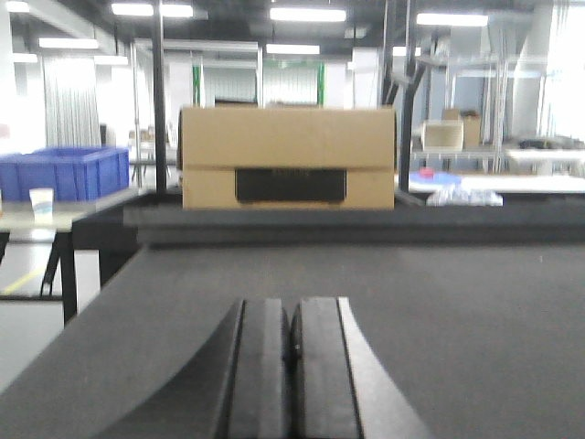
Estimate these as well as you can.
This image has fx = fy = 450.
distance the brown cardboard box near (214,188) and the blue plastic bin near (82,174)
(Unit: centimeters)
It's about 69.6 cm.
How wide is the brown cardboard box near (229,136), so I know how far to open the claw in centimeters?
The brown cardboard box near (229,136): about 12.2 cm.
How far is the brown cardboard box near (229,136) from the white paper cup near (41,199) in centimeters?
Around 75.0 cm.
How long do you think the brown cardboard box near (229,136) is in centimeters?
Probably 43.9 cm.
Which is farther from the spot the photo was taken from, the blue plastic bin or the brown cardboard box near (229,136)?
The blue plastic bin is deeper.
